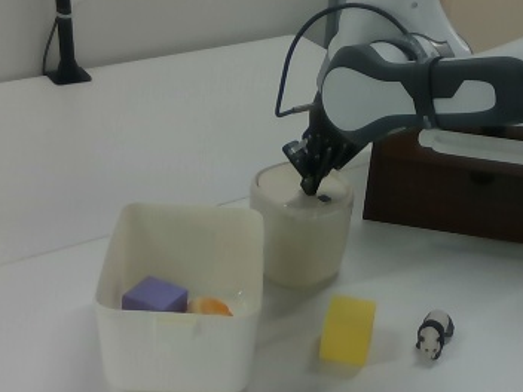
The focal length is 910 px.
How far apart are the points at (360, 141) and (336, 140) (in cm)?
17.5
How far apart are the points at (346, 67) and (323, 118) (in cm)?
19.6
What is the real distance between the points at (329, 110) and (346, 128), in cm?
2.7
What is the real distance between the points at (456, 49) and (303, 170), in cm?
28.5
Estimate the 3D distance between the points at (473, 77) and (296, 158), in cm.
36.4
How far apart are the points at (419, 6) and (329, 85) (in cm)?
13.3
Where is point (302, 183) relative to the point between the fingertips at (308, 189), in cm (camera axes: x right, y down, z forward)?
-0.8, -0.7, -1.5
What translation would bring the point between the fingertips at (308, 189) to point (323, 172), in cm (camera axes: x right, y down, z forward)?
2.0, -1.9, -3.5
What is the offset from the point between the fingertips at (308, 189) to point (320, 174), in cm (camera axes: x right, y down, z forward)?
1.6, -1.7, -3.9
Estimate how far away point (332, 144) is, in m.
1.150
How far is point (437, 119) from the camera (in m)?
0.848
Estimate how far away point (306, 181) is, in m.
1.204
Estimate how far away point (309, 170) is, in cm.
118.0
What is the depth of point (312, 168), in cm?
118.4
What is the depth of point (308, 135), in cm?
113.1
